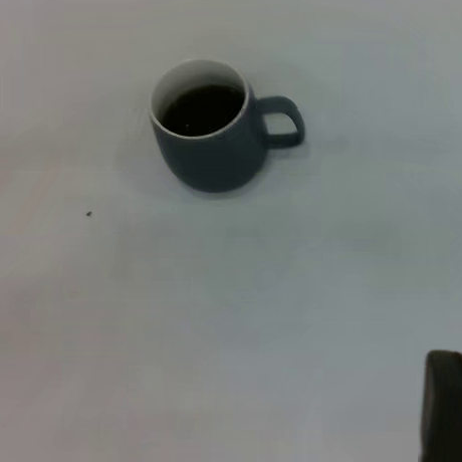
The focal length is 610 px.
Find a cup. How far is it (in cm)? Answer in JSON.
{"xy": [217, 161], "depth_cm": 50.2}
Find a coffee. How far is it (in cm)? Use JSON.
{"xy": [208, 107], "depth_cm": 55.8}
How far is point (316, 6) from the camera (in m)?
0.619
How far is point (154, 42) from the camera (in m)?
0.606
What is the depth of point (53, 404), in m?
0.464
